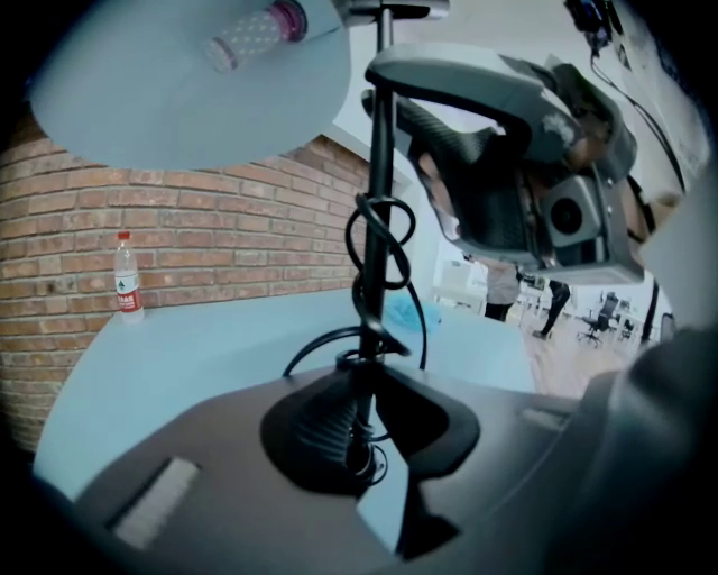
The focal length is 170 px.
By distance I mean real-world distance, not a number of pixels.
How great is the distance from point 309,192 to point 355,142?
0.942 ft

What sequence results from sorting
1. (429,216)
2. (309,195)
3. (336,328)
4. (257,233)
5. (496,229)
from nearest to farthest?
1. (496,229)
2. (336,328)
3. (257,233)
4. (309,195)
5. (429,216)

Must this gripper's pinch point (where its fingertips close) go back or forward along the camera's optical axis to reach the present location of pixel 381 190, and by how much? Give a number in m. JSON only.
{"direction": "back", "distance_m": 0.024}

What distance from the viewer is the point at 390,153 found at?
8.2 cm

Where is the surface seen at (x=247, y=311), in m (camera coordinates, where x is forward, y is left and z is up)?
(0.453, 0.341, -0.084)

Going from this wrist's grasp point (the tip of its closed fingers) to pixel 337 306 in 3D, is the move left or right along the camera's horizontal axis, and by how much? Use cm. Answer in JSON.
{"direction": "left", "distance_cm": 9.3}

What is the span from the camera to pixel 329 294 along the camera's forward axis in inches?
29.30

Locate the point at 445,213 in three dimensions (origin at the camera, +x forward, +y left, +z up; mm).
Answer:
(101, -57, 47)

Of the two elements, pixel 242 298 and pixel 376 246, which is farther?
pixel 242 298

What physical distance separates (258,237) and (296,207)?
18.8 centimetres

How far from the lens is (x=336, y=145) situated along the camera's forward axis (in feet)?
2.060

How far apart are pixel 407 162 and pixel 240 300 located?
41.71 inches

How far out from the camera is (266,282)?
581 mm

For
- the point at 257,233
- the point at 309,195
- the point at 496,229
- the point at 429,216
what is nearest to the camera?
the point at 496,229

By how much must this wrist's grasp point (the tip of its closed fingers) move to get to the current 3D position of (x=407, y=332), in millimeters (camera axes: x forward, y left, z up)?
(354, -129, -87)

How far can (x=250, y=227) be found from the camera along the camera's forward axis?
0.497m

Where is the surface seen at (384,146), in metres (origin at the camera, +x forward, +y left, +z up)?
(0.080, -0.014, 0.078)

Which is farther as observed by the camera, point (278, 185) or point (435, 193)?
point (278, 185)

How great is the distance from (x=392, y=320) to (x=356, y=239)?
1.618 feet

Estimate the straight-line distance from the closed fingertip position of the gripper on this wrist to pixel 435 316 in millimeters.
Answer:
482

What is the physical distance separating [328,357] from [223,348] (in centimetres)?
21.6

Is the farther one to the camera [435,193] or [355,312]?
[355,312]

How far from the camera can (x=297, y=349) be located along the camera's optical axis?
330 mm

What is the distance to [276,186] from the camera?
52.0 cm

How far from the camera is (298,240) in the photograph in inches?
25.21

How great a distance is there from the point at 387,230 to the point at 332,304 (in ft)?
1.852

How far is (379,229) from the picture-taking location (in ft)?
0.284
